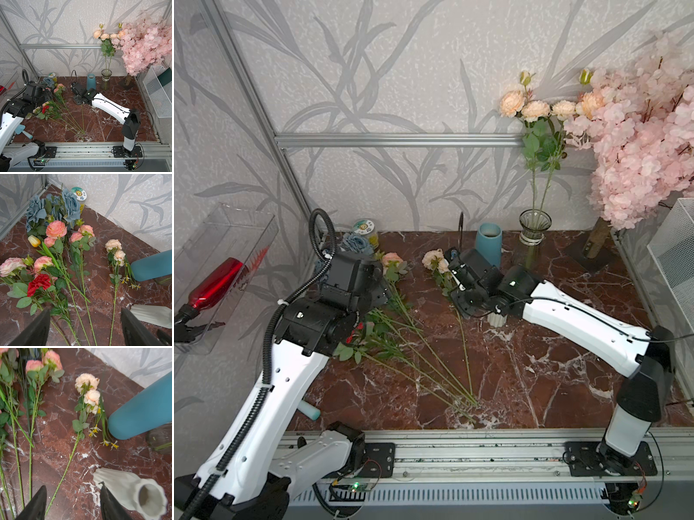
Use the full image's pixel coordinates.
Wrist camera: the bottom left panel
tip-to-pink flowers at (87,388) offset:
right by 0.04 m / up by 0.07 m / forward by 0.29 m
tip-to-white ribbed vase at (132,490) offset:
right by 0.09 m / down by 0.05 m / forward by 0.03 m
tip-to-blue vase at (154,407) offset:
right by 0.16 m / up by 0.05 m / forward by 0.13 m
